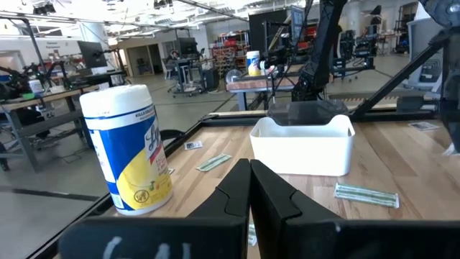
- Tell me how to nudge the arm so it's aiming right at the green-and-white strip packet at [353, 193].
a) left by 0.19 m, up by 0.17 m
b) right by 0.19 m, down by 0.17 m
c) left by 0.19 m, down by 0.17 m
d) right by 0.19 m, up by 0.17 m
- b
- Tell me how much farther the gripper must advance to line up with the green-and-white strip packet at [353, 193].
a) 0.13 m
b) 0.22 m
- b
